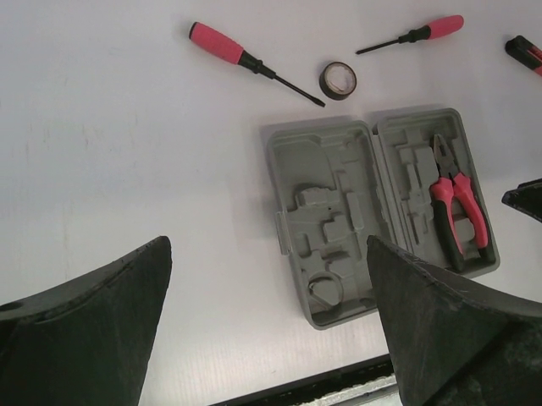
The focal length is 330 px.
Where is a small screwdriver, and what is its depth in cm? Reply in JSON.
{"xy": [213, 41], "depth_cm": 33.1}
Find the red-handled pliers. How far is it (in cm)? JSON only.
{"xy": [452, 185], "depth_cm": 38.5}
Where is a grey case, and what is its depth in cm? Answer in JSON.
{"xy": [352, 182], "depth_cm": 36.6}
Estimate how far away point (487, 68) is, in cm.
45.2
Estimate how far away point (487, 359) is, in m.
0.067
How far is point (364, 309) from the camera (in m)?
0.336
